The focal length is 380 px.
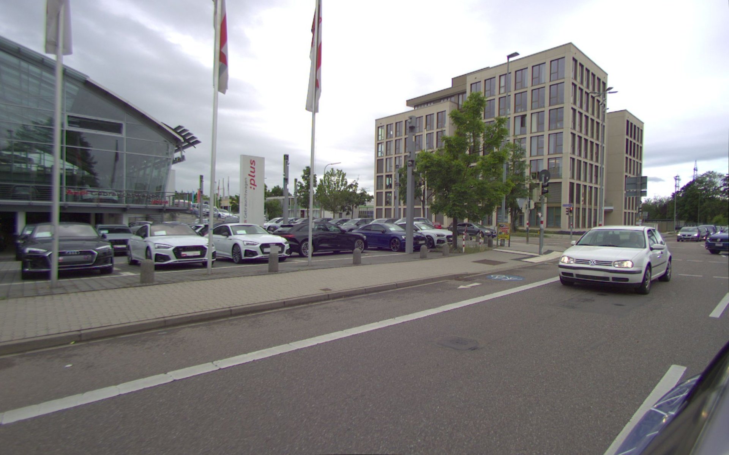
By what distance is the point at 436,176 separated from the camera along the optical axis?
1714 centimetres

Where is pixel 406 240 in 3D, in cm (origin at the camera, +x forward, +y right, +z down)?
(1709, 211, 75)

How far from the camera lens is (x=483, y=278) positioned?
33.1 feet

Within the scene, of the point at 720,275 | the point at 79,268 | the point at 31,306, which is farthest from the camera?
the point at 720,275

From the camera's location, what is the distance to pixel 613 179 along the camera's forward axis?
7449 cm

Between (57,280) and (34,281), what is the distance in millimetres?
423

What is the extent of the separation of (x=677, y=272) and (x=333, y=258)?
36.0 feet

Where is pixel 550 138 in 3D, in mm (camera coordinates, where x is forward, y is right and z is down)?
(55960, 28316, -12132)

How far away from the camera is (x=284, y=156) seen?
82.1ft

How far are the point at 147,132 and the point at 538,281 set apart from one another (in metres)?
26.9

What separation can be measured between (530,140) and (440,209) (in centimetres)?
4809

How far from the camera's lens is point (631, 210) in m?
76.3

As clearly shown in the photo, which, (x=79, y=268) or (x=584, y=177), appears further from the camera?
(x=584, y=177)

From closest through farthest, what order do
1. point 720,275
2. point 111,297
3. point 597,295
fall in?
1. point 111,297
2. point 597,295
3. point 720,275

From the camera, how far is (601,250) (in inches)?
334

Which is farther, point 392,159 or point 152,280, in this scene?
point 392,159

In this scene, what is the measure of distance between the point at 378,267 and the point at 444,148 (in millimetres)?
9077

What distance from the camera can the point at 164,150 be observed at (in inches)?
1099

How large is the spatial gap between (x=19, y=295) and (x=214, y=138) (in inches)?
194

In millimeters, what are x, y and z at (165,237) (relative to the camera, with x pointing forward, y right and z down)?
(11213, -5779, 412)

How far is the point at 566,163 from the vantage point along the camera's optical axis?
5410 centimetres

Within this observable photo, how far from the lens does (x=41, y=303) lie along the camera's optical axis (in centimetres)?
605

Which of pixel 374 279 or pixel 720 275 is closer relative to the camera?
pixel 374 279
